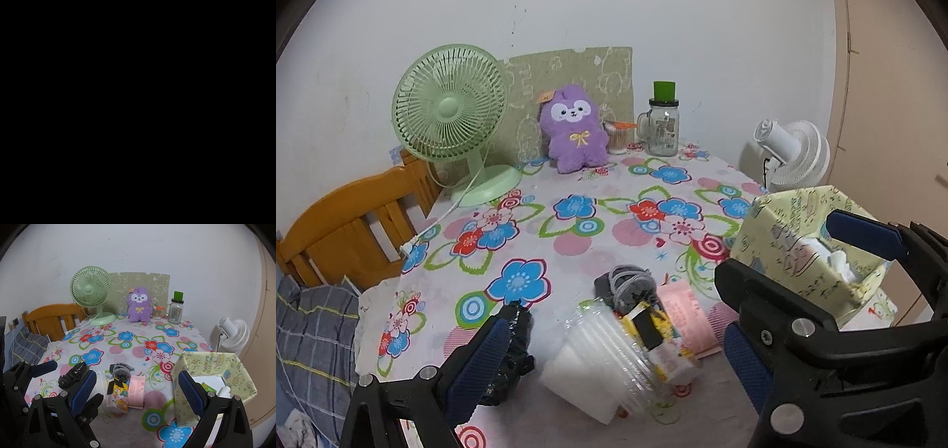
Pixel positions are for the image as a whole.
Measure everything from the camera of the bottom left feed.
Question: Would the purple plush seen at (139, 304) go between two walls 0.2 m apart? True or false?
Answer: true

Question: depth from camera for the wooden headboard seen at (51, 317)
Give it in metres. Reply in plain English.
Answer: Seen from the camera, the wooden headboard seen at (51, 317) lies at a depth of 0.680 m.

